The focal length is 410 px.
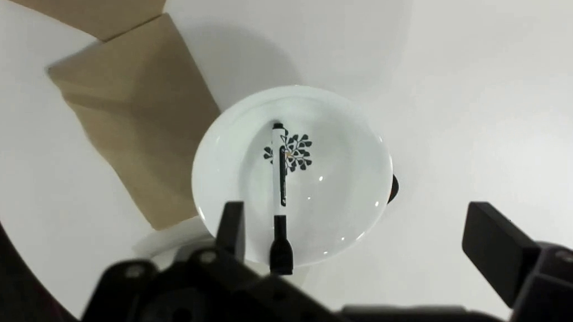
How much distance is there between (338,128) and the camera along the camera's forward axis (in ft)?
1.062

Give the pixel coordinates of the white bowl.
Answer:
(346,191)

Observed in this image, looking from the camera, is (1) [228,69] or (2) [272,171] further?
(2) [272,171]

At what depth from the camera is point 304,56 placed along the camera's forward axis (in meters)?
0.317

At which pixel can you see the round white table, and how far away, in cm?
[463, 80], 33.7 cm

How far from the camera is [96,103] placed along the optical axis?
1.035ft

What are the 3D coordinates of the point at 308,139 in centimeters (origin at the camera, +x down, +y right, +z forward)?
(-1.8, 1.8, 34.2)

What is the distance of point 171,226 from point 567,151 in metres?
0.362

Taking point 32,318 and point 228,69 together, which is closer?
point 228,69

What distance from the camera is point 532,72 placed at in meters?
0.338

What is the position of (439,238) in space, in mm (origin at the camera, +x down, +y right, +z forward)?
(76, 150, 403)

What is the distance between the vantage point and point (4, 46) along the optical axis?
29.6 cm

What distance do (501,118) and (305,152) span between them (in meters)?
0.169

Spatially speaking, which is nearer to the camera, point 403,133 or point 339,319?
point 339,319

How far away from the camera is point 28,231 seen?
0.361 meters

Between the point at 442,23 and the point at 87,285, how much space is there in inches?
15.41

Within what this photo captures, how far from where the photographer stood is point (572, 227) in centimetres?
40.9

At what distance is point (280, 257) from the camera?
304 millimetres

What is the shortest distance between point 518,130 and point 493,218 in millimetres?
260
